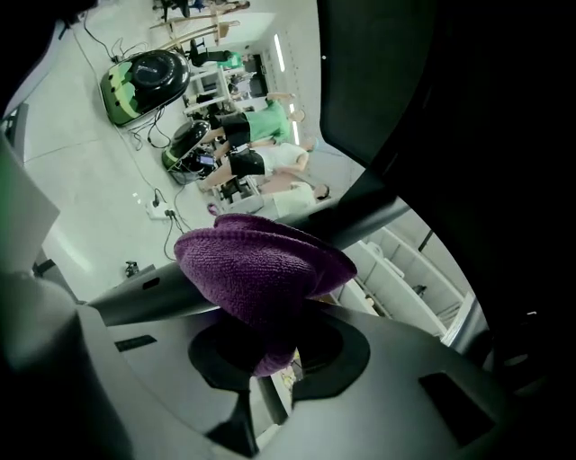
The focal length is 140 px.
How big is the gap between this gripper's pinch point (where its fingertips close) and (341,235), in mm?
73

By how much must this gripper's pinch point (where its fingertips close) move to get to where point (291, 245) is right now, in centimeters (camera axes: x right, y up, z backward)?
(1.1, 4.3, 1.8)

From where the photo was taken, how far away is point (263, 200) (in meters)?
1.93

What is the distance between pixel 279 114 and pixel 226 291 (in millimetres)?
2123

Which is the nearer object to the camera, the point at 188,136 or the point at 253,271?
the point at 253,271

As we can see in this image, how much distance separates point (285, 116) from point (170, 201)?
70.51 inches

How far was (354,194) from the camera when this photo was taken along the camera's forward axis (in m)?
0.10

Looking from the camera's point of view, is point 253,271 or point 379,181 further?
point 379,181

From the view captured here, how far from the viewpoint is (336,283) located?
0.10 m

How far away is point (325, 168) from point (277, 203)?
9.248 feet

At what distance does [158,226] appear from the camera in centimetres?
56.1

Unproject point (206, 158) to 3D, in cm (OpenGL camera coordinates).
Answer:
(-60.6, 56.1, -90.8)

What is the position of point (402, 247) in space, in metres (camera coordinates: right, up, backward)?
(1.380, -0.200, -1.295)

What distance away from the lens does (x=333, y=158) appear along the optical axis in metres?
3.37

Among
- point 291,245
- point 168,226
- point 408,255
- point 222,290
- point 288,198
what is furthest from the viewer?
point 288,198

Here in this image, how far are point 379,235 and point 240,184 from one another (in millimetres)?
2904

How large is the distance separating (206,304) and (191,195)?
140.3 centimetres

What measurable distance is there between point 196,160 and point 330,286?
1.18 metres

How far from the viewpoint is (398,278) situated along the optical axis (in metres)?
1.00

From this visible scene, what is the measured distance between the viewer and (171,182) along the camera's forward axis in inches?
32.10

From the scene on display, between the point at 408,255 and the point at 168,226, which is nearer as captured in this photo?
the point at 168,226

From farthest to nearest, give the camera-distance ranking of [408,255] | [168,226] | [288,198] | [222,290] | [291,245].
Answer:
[288,198] → [408,255] → [168,226] → [291,245] → [222,290]

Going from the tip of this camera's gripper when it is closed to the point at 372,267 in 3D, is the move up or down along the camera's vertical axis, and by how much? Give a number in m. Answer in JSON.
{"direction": "down", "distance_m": 0.357}

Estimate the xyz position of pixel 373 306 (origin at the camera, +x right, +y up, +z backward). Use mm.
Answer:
(1121, -959, -1400)

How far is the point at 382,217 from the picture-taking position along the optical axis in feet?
0.39

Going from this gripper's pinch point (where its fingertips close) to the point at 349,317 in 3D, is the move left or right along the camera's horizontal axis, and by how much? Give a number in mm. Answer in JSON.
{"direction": "right", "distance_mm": 45}

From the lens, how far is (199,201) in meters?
1.33
